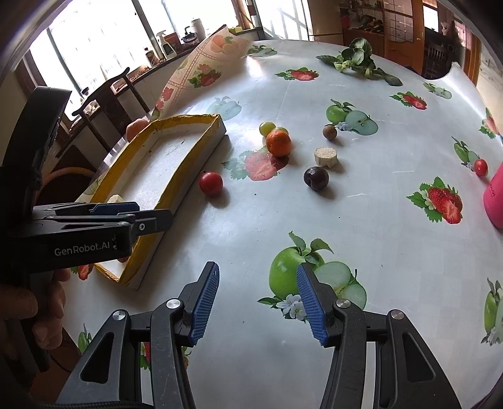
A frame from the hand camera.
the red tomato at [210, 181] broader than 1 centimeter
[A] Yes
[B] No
[A]
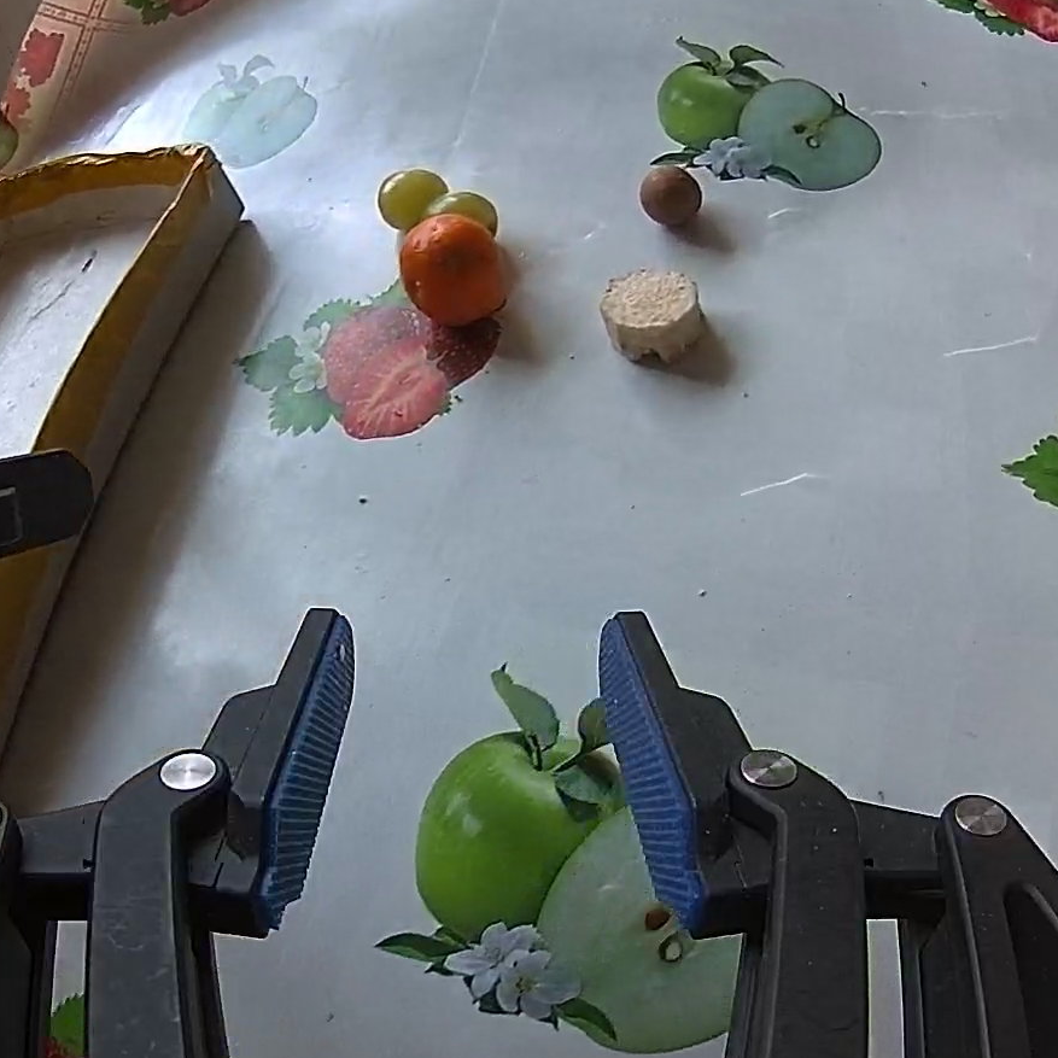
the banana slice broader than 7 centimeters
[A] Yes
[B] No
[B]
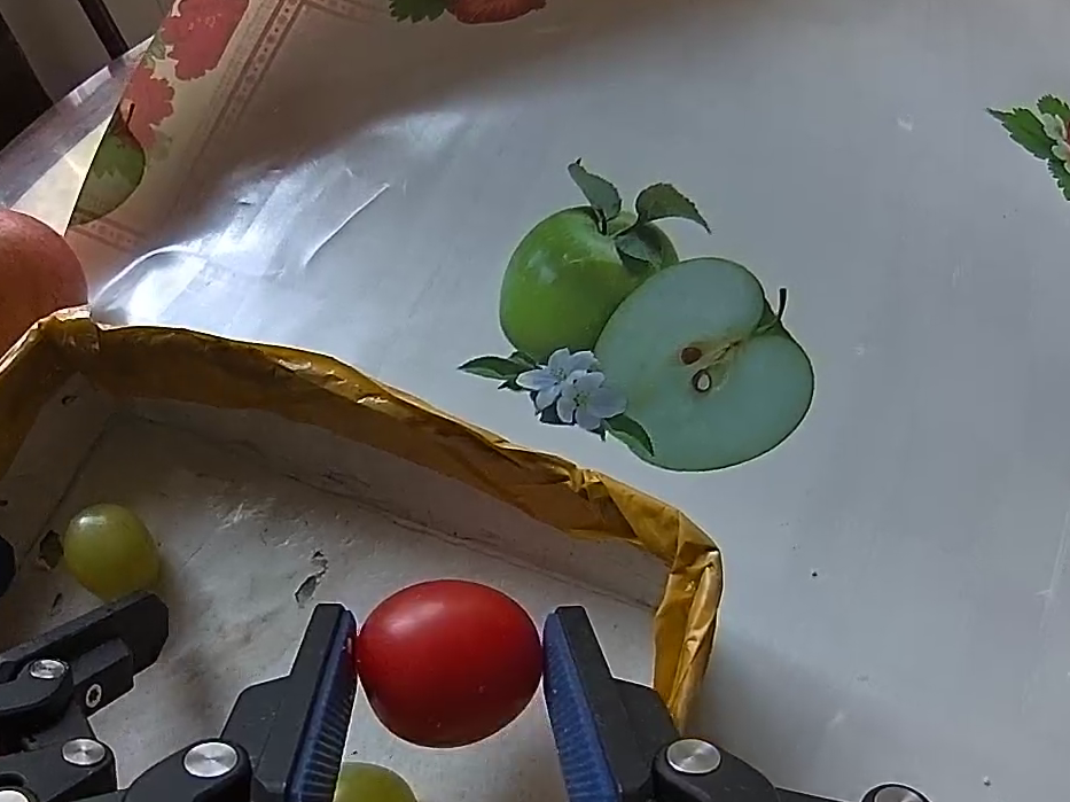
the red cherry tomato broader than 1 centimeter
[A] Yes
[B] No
[A]
